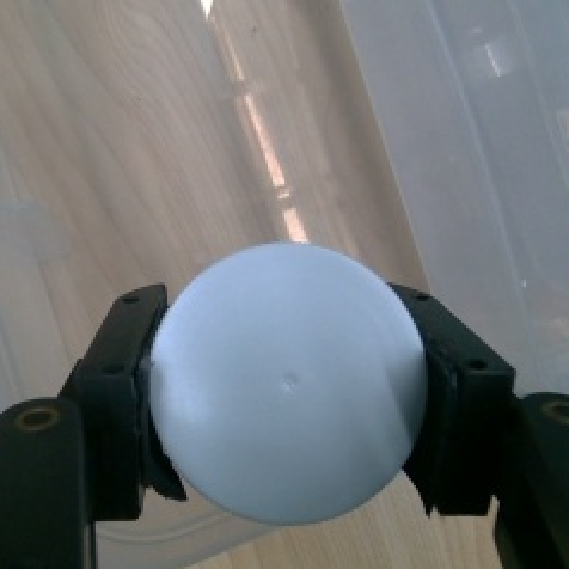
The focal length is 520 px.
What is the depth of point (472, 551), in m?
0.251
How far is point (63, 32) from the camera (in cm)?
23.0
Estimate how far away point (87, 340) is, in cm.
22.5
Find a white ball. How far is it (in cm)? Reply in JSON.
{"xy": [290, 364], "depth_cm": 7.9}
